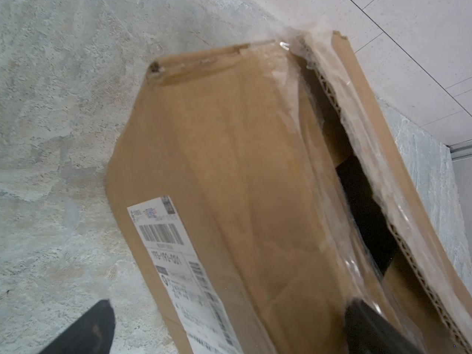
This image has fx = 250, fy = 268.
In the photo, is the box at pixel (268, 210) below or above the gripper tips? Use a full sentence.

The box at pixel (268, 210) appears above the gripper tips in the photo.

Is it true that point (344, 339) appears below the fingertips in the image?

Yes.

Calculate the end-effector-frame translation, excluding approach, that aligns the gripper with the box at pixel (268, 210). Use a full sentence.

Before approaching the box, the arm must first move 14 mm to the right and 39 mm up.

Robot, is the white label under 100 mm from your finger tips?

Yes.

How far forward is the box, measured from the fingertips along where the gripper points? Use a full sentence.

The approach-axis offset between the TCP and the box is 7 mm.

